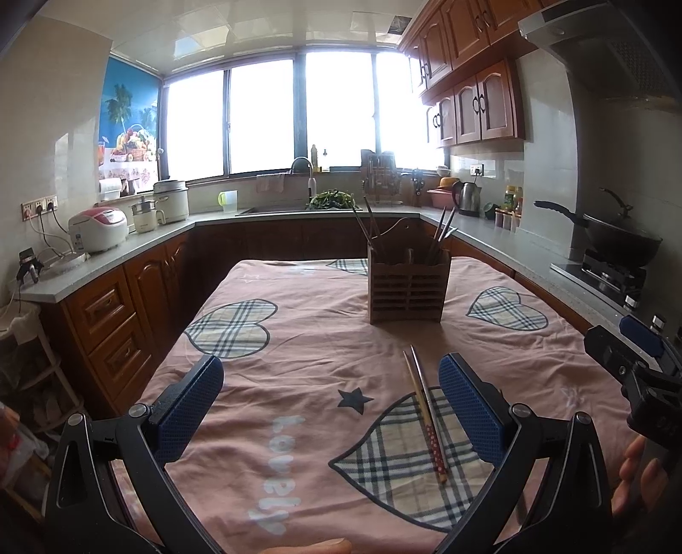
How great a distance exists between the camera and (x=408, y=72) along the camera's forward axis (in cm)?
161.3

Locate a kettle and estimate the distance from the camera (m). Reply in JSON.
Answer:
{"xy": [466, 197], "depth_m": 1.470}

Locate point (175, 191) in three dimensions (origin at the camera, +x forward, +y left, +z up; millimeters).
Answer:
(1486, 1023, 595)

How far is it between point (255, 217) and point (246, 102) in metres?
1.280

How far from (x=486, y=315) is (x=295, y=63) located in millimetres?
2400

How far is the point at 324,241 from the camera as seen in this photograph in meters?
1.558

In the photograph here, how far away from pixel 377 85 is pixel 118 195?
7.239 feet

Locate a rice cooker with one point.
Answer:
[98,227]

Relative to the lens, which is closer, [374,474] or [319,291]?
[374,474]

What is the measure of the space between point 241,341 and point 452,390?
1.236 feet

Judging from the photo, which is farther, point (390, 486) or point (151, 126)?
point (151, 126)

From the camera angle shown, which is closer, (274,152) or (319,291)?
(319,291)

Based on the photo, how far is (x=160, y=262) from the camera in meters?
1.146

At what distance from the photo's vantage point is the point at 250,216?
1495mm

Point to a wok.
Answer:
(617,240)

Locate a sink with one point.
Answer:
(298, 209)

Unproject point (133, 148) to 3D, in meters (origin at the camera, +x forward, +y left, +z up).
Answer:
(1.493, 1.576, 1.061)

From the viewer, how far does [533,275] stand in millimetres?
555

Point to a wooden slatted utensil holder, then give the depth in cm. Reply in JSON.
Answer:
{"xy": [408, 283], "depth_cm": 44.2}

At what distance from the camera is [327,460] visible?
8.61 inches

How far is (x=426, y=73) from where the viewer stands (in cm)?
129.5

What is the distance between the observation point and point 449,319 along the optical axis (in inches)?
18.52

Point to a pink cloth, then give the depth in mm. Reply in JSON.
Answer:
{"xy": [298, 341], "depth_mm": 420}
